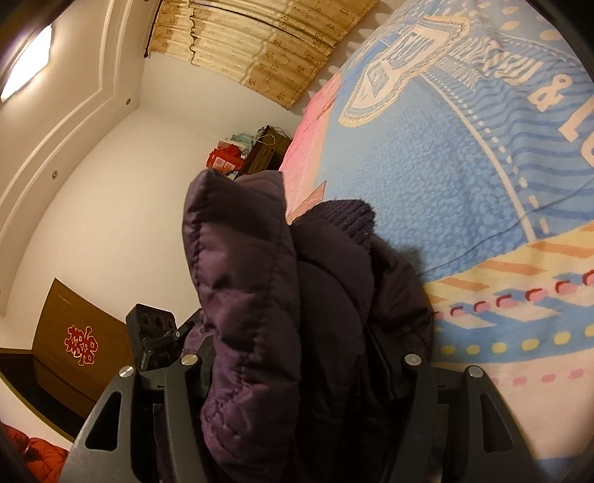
closest between the spot at column 180, row 111 and the spot at column 289, row 285	the spot at column 289, row 285
camera-to-spot at column 315, row 85 distance	1.63 meters
range to the spot at column 160, row 227	1.74 meters
spatial distance the spot at column 315, row 85 to the spot at column 160, row 227	1.88 meters
distance from camera to the spot at column 234, row 156	2.09 meters
closest between the spot at column 221, row 259 and the spot at column 416, row 119	the spot at column 221, row 259
